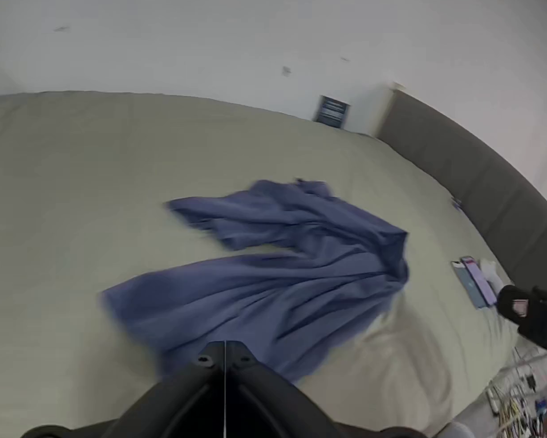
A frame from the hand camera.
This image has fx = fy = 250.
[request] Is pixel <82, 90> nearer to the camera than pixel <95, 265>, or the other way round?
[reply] Pixel <95, 265>
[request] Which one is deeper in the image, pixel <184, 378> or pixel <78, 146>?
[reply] Pixel <78, 146>
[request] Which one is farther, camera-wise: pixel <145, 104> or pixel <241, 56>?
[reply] Pixel <241, 56>
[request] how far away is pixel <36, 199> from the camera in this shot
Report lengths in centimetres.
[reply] 27.2 centimeters
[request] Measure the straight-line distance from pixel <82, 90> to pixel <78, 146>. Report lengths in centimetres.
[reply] 70.9 centimeters
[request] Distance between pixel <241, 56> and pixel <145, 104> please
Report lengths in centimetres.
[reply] 49.7 centimeters
